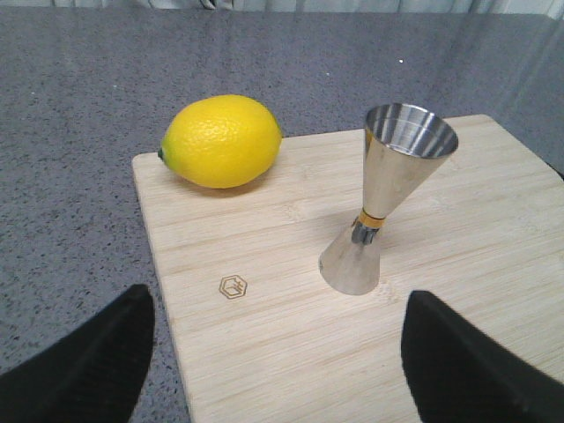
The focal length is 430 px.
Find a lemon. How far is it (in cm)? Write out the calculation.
Location: (222, 140)
Edges: (175, 117), (271, 164)
Span in pixels = √((271 − 175)² + (164 − 117)²) = 107 px
True span ≈ 7.4 cm
Depth = focal length × true span ÷ span in pixels = 430 × 7.4 ÷ 107 = 29.7 cm
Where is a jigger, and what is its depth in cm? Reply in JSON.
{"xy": [408, 141], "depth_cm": 22.9}
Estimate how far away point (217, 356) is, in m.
0.234
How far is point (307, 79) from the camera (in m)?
0.518
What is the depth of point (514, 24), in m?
0.794
